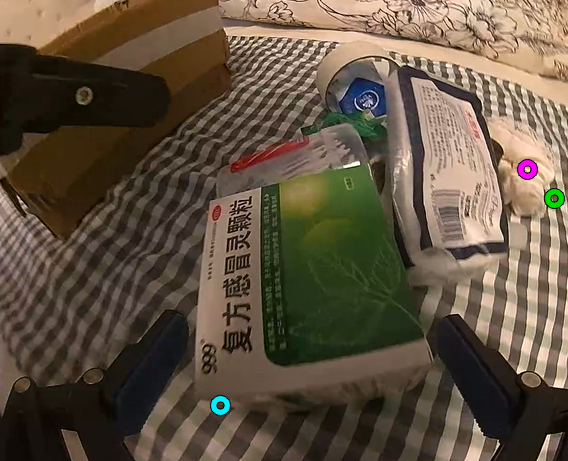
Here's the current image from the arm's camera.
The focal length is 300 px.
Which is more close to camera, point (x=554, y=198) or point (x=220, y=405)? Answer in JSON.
{"answer": "point (x=220, y=405)"}
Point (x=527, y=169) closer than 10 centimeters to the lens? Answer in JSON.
{"answer": false}
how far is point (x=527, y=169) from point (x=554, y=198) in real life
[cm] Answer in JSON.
{"answer_cm": 6.3}
